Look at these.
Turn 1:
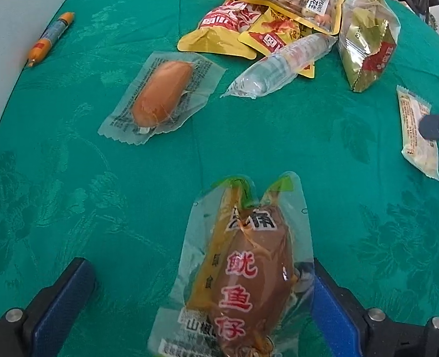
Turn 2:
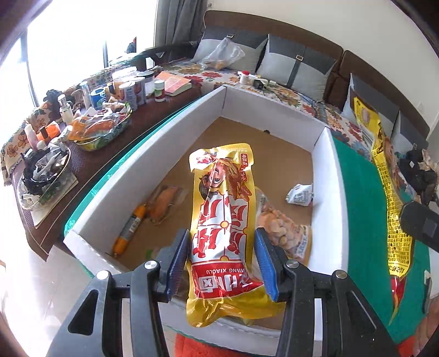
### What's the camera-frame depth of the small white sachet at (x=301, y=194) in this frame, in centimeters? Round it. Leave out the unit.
31

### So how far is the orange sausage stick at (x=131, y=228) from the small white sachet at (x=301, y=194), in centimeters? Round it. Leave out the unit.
31

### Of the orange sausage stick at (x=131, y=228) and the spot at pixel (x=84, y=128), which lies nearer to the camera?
orange sausage stick at (x=131, y=228)

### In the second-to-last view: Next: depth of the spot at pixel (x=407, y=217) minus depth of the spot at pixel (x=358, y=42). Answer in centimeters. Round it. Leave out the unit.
-3

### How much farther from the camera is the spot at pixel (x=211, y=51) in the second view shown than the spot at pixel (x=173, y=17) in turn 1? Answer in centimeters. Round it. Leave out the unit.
80

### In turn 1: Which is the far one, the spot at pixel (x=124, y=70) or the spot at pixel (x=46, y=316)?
spot at pixel (x=124, y=70)

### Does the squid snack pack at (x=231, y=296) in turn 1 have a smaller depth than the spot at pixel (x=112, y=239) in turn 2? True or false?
True.

